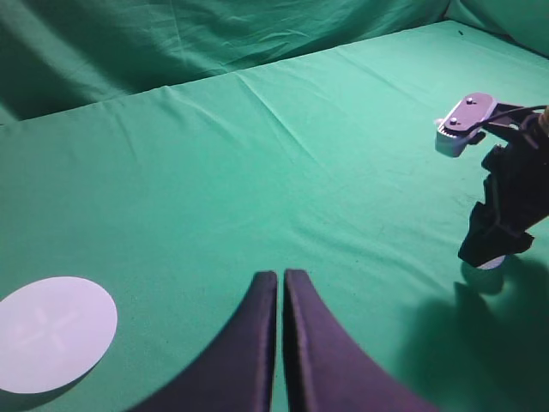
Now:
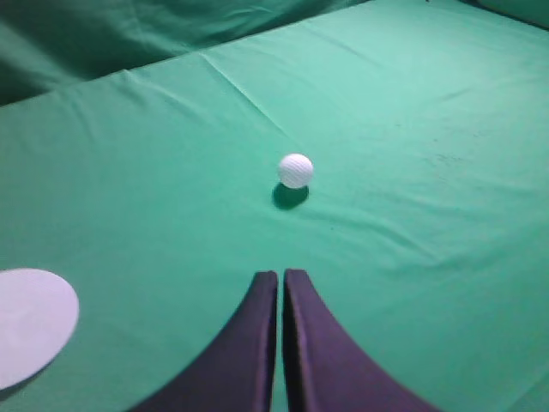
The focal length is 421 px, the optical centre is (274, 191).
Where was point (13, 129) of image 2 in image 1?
[58, 136]
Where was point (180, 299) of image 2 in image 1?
[208, 318]
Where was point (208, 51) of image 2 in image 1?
[244, 72]
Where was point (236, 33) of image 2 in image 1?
[272, 55]
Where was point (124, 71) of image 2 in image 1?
[165, 87]
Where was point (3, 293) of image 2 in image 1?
[44, 298]
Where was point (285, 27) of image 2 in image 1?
[320, 51]
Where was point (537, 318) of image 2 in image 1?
out of view
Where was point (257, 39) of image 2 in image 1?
[293, 62]
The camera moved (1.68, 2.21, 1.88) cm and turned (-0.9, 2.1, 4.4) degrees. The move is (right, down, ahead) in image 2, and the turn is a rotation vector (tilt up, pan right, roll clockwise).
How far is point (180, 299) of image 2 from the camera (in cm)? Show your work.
Same point in image 1: (208, 318)
Lens distortion: small
With the camera's turn undone = (208, 318) rotated by (0.9, -2.1, -4.4) degrees = (202, 317)
Disparity in x = 202 − 180 = 22 px
Pixels from centre = 202 − 274 = -72 px
Depth = (focal length × move right − pixels from centre × move ahead) ÷ disparity = (421 × 1.68 − (-72) × 1.88) ÷ 22 = (707.28 − (-135.36)) ÷ 22 = 842.64 ÷ 22 = 38.3 cm
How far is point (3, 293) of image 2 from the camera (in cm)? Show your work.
Same point in image 1: (44, 298)
Lens distortion: small
With the camera's turn undone = (44, 298) rotated by (0.9, -2.1, -4.4) degrees = (33, 311)
Disparity in x = 33 − 3 = 30 px
Pixels from centre = 33 − 274 = -241 px
Depth = (focal length × move right − pixels from centre × move ahead) ÷ disparity = (421 × 1.68 − (-241) × 1.88) ÷ 30 = (707.28 − (-453.08)) ÷ 30 = 1160.36 ÷ 30 = 38.7 cm
